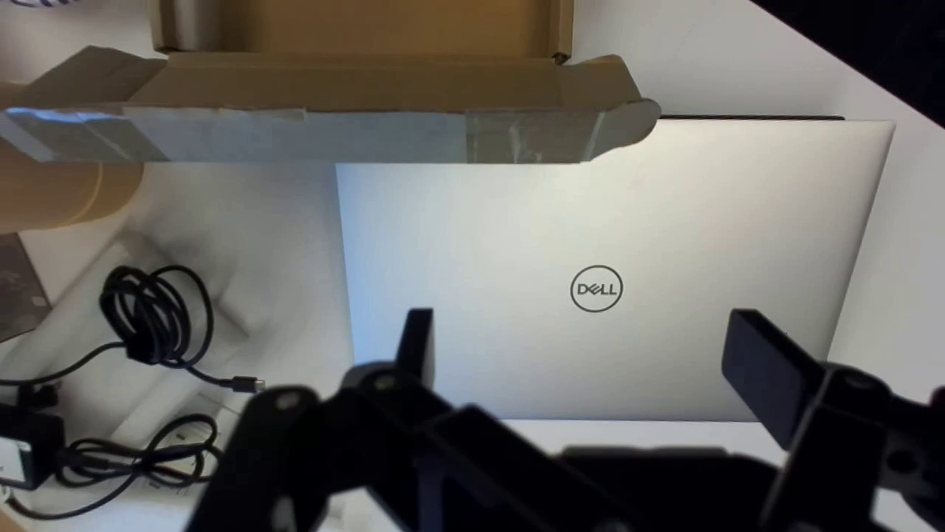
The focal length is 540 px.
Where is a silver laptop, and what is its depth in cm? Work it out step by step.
Location: (613, 236)
Opposite edges: (346, 271), (851, 271)
Size in the image = 851 − 346 = 505 px
Real size ≈ 33.6 cm
Distance = focal length × real size / size in the image = 540 × 33.6 / 505 = 35.9 cm
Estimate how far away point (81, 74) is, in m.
0.270
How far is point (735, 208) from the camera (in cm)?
34.9
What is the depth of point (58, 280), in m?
0.410
